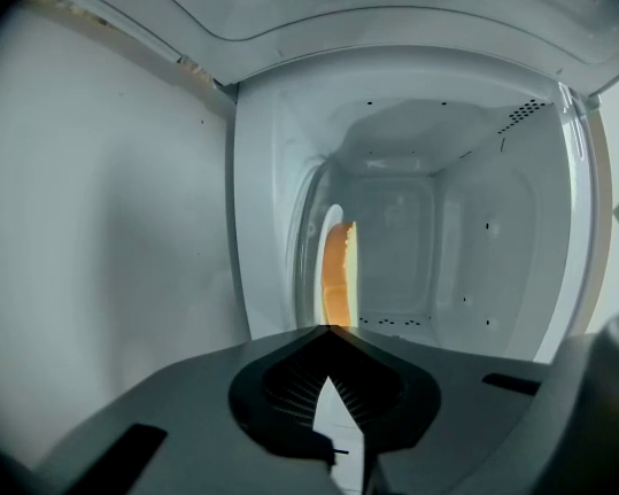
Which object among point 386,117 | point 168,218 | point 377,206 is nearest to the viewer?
point 168,218

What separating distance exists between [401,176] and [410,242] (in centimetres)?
12.4

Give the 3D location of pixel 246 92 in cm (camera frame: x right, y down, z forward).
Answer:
(-4.1, -9.4, 8.2)

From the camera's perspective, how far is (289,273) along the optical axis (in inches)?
4.46

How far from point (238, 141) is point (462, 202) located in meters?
0.282

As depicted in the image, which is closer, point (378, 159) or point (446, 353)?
point (446, 353)

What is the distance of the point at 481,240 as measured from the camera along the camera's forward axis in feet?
0.527

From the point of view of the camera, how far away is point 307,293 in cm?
12.1

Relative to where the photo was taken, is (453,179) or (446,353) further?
(453,179)

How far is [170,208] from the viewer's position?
0.081 meters

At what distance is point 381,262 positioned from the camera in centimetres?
31.3

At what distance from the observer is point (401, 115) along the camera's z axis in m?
0.121

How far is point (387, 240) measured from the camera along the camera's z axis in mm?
303

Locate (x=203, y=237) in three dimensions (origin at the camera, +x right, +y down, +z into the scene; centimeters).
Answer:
(-6.8, -0.6, 10.4)

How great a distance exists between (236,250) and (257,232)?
3.8 centimetres

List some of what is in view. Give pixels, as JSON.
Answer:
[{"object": "food", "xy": [338, 272]}]

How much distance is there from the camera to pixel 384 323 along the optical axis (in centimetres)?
30.8

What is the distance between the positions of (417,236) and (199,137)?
0.336 meters
